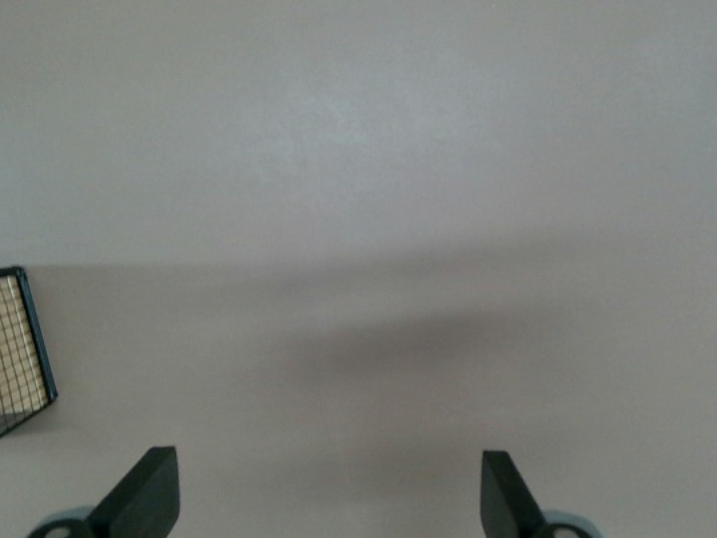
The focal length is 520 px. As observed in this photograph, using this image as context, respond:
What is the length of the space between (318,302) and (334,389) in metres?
0.102

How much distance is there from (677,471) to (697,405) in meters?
0.084

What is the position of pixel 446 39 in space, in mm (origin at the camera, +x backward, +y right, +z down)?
(-518, 88, -230)

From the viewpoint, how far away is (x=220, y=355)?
0.579m

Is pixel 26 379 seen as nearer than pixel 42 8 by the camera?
No

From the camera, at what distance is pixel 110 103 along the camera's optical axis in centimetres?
53.9

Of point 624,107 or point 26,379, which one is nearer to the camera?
point 624,107

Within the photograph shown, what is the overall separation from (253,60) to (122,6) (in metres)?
0.141

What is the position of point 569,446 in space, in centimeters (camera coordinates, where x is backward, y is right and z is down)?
(-58.4, 24.3, 20.5)

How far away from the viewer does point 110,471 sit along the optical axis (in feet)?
1.991

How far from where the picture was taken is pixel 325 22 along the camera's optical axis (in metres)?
0.519

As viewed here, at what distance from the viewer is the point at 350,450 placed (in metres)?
0.593

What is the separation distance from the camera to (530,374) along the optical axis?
57.2cm

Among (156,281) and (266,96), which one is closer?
(266,96)

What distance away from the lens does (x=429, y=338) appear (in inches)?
22.38

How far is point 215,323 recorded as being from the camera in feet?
1.881

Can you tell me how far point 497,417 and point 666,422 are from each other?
19.5cm

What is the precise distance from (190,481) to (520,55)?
0.595m

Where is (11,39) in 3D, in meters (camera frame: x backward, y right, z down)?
(-0.531, -0.353, -0.234)

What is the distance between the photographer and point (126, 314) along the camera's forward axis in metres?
0.575

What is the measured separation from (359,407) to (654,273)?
35.6 cm
